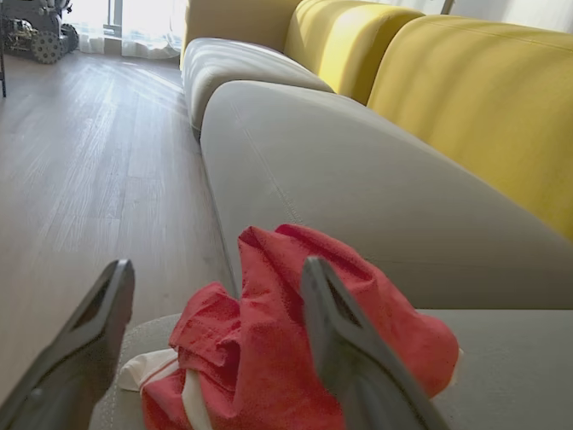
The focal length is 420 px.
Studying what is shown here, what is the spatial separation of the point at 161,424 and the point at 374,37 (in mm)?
1697

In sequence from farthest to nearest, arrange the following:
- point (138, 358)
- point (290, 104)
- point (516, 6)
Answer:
1. point (516, 6)
2. point (290, 104)
3. point (138, 358)

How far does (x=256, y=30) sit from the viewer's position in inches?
103.42

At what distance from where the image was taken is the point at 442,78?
50.68 inches

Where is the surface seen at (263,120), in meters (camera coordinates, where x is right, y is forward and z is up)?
(-0.062, 1.098, 0.243)

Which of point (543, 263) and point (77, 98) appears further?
point (77, 98)

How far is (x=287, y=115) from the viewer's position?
1.135 metres

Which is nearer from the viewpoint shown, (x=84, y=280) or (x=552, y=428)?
(x=552, y=428)

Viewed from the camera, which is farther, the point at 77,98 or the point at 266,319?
the point at 77,98

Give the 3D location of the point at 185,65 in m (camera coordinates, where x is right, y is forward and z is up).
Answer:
(-0.589, 2.406, 0.877)

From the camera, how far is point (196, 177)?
1.572 metres

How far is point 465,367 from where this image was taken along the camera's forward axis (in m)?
0.446

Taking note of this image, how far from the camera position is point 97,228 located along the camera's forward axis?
3.730 ft

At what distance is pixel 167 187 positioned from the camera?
56.84 inches

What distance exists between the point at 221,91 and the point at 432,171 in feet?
2.619

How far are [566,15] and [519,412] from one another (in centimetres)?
133.3

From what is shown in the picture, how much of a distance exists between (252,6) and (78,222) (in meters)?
1.978

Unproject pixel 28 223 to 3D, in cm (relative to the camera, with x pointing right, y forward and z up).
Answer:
(-70.7, 107.2, -2.5)

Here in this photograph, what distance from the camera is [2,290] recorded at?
843mm

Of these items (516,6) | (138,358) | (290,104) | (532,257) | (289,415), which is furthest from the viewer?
(516,6)

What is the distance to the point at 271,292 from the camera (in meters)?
0.259

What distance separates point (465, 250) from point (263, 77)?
46.39 inches

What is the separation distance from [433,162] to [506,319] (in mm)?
533
